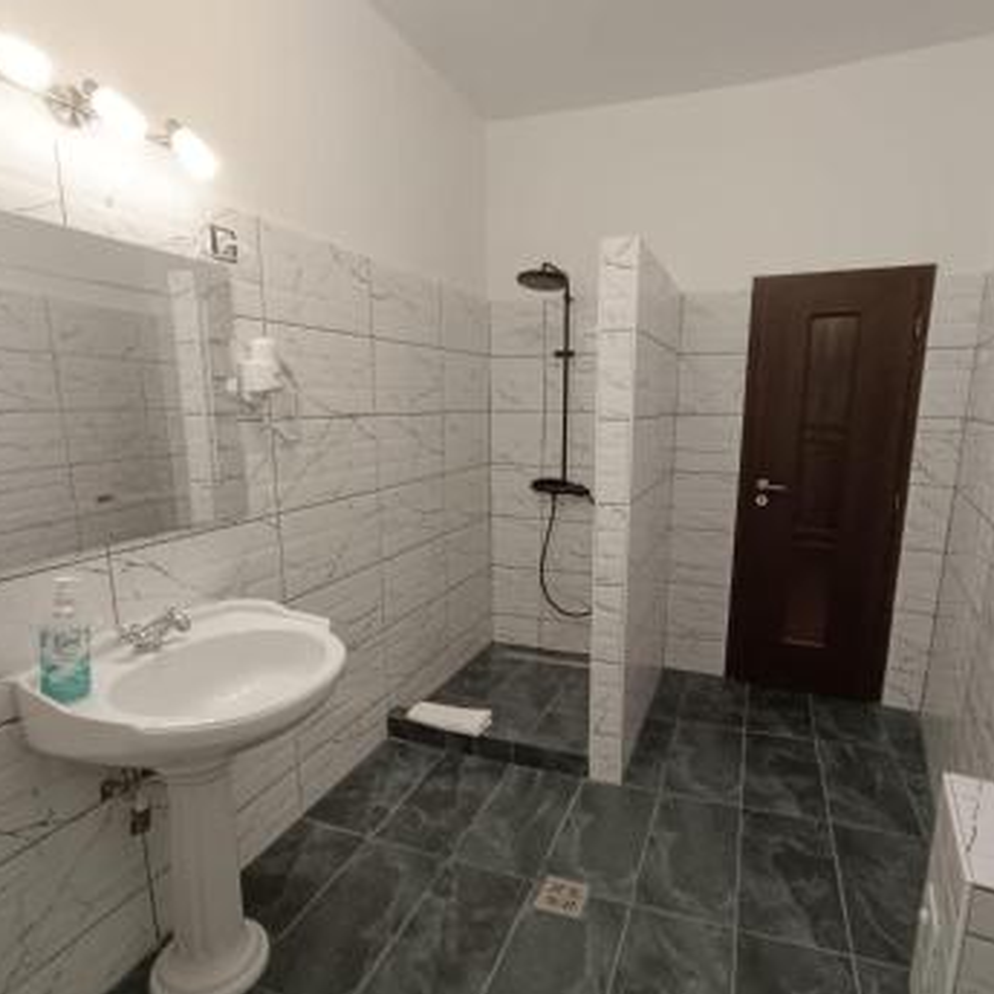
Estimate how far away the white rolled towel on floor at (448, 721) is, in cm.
265.8
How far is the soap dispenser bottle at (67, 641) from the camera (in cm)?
127.9
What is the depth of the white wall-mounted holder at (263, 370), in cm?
177.7
